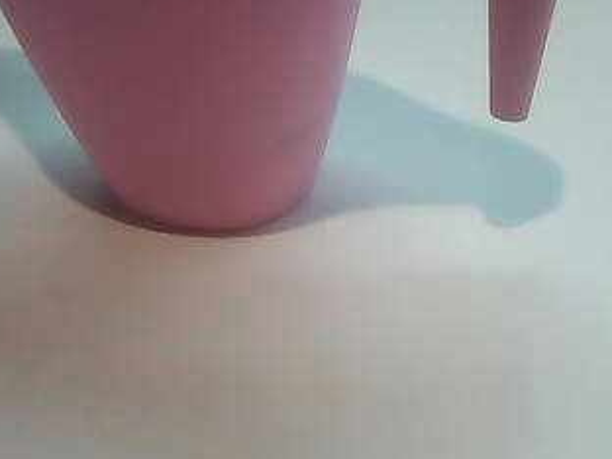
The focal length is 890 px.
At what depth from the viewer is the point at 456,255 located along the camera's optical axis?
31.7 cm

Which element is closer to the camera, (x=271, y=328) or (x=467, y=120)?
(x=271, y=328)

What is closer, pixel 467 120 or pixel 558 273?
pixel 558 273

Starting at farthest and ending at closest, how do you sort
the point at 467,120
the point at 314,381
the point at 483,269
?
the point at 467,120, the point at 483,269, the point at 314,381

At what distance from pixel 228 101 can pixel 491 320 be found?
11.0 cm

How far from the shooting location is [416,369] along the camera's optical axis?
10.81 inches

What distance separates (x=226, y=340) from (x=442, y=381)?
0.07 m

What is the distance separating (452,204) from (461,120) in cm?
6.3

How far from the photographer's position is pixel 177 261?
1.068ft

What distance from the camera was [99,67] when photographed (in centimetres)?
27.6

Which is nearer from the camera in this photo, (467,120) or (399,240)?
(399,240)

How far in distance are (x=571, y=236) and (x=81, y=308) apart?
0.575 feet

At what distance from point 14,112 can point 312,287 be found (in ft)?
0.61

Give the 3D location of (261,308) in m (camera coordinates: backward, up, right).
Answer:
(-0.303, -0.027, -0.015)

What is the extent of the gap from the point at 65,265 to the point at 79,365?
53mm

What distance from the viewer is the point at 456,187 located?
0.35 meters

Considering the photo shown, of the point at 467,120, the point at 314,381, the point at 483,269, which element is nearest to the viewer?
the point at 314,381

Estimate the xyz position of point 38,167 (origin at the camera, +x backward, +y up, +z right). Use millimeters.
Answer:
(-382, 25, -110)

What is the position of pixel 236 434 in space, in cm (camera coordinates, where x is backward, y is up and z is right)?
(-26.0, -6.0, -2.0)

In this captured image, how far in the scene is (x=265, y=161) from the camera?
312 millimetres

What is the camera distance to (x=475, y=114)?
39.3 cm

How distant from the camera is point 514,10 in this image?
0.27m

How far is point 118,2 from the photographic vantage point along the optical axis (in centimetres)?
25.2
